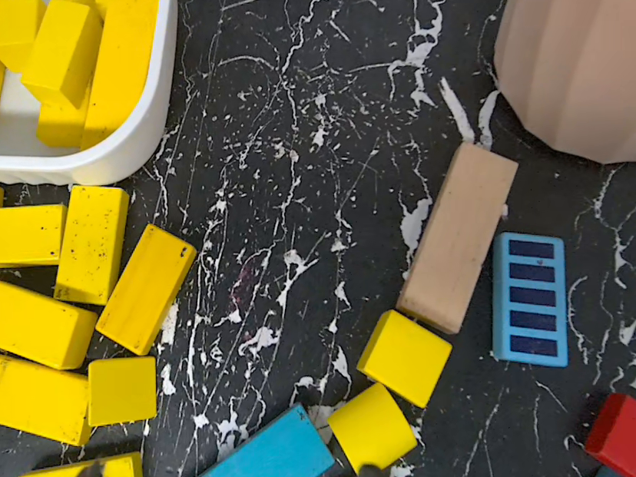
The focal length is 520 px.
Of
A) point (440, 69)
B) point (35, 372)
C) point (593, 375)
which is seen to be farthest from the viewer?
point (440, 69)

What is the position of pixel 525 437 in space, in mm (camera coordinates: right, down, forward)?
(95, 88, 276)

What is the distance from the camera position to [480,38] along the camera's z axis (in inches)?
12.45

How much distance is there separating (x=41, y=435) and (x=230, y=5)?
254mm

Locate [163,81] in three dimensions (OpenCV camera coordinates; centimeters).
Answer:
(-8.0, -7.5, 24.9)

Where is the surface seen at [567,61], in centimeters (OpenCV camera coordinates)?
(10.0, -7.0, 23.0)

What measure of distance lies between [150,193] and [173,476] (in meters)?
0.141

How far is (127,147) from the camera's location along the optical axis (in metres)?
0.241

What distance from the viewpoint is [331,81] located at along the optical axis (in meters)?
0.307

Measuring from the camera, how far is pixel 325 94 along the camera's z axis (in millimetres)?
305

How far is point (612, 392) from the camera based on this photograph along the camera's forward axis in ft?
0.926

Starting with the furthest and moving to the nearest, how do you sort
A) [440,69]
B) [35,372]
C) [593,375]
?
[440,69] > [593,375] > [35,372]

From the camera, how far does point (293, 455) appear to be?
253 mm

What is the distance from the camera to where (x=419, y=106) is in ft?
1.004

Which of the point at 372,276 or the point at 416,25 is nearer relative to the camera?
the point at 372,276

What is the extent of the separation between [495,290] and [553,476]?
0.083 metres

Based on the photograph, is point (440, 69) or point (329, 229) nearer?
point (329, 229)

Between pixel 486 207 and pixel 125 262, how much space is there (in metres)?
0.195

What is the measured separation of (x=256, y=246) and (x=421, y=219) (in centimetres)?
9.1

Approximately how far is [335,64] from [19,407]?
0.248 m

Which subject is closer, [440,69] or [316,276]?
[316,276]

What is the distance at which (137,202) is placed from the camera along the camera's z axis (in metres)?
0.287

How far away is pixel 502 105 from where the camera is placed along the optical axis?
308 millimetres
